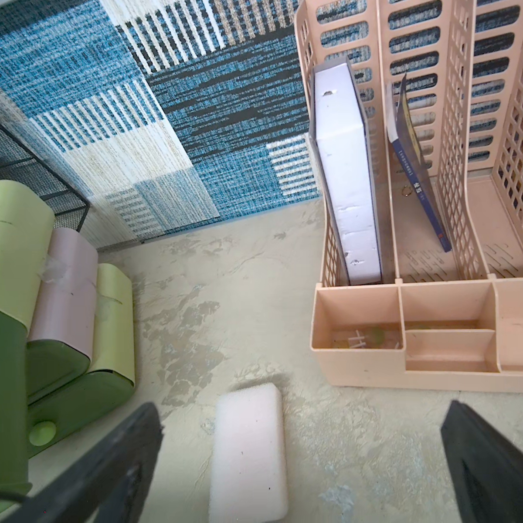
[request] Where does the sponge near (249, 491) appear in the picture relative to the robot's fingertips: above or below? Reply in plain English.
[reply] The sponge near (249, 491) appears below the robot's fingertips in the picture.
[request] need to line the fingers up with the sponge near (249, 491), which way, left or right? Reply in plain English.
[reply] Left.
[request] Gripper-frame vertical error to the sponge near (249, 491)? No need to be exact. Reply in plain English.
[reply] It's 21 centimeters down.
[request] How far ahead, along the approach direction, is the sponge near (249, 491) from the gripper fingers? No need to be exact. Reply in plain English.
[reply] 9 centimeters from the fingertips.
